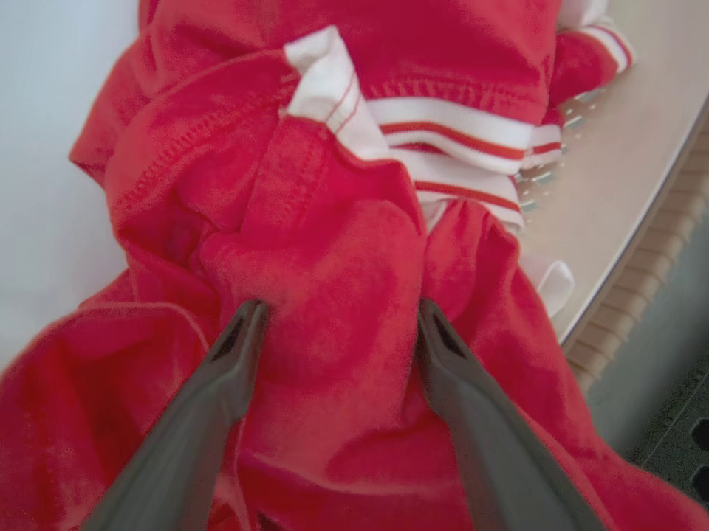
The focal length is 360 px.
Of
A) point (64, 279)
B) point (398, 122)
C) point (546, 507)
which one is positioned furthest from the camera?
point (64, 279)

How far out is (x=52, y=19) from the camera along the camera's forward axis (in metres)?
0.114

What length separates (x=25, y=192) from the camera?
122 millimetres

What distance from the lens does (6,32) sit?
0.364 ft

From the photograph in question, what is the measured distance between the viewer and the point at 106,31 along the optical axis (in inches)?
4.74

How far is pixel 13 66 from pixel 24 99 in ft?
0.036

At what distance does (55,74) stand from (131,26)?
0.104 feet

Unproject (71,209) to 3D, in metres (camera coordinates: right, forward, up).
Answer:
(-0.107, 0.128, 0.021)

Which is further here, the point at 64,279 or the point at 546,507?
the point at 64,279

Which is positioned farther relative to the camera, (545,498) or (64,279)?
(64,279)

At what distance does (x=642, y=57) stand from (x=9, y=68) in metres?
0.217

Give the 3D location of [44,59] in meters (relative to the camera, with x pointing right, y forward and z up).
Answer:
(-0.107, 0.116, 0.072)

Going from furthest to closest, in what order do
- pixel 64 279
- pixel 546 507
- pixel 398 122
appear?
1. pixel 64 279
2. pixel 398 122
3. pixel 546 507

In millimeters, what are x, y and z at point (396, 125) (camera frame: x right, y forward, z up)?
(12, 108, 41)

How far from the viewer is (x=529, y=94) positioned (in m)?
0.105

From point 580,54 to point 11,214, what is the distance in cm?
20.9

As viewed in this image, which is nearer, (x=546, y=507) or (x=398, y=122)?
(x=546, y=507)

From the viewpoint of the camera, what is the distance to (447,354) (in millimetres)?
83

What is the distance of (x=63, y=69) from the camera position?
4.67 inches

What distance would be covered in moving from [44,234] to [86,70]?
6.2 centimetres

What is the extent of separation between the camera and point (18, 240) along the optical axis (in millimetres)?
124

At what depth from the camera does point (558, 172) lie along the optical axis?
0.461ft

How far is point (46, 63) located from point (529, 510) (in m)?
0.184
